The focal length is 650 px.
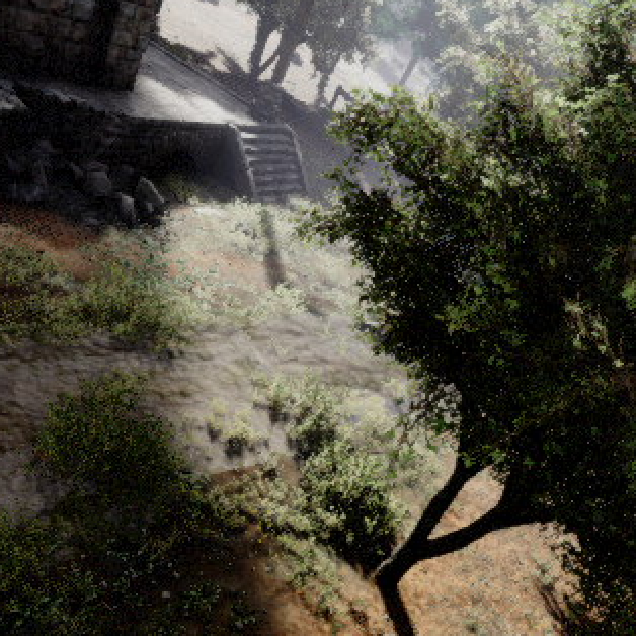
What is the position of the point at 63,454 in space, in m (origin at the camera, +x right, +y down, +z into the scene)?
(-3.17, 1.72, 7.78)

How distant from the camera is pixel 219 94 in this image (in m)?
23.2

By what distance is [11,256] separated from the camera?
11.6 meters

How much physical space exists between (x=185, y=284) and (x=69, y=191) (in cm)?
341

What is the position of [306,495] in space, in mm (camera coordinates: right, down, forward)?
(-185, 2723, 9540)

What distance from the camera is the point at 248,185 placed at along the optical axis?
20095 mm

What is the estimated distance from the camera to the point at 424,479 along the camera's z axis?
38.8 ft

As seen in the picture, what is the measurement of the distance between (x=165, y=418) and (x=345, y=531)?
3217mm

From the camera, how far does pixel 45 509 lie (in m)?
7.13

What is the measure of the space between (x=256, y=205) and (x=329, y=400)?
770 centimetres

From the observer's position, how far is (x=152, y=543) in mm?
7572

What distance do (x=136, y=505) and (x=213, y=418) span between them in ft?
8.74

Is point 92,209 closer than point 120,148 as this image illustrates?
Yes

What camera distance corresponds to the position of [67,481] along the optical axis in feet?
25.1

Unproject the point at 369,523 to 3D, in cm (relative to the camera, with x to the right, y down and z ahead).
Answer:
(75, 306, 922)

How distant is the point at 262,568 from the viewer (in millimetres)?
8053

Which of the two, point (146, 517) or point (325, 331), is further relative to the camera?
point (325, 331)

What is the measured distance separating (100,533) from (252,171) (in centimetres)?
1502

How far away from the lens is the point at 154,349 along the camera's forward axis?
11.1 m

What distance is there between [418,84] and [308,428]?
63.0m

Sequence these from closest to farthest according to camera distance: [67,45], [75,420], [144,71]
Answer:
[75,420]
[67,45]
[144,71]

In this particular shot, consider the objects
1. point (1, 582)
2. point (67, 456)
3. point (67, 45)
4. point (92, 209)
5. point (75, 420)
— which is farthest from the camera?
point (67, 45)

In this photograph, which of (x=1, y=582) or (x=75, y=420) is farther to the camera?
(x=75, y=420)
